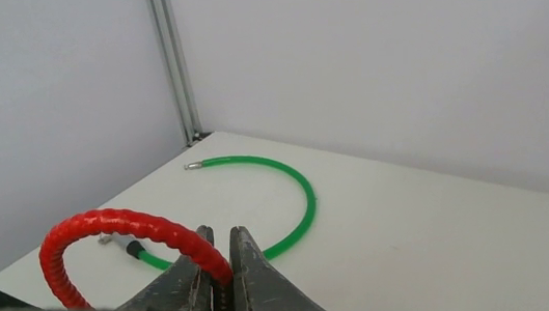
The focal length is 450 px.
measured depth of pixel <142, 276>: 21.3 inches
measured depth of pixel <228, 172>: 29.2 inches
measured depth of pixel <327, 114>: 28.9 inches
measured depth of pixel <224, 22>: 30.2 inches
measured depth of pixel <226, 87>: 32.9 inches
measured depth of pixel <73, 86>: 28.1 inches
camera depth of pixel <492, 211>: 22.2 inches
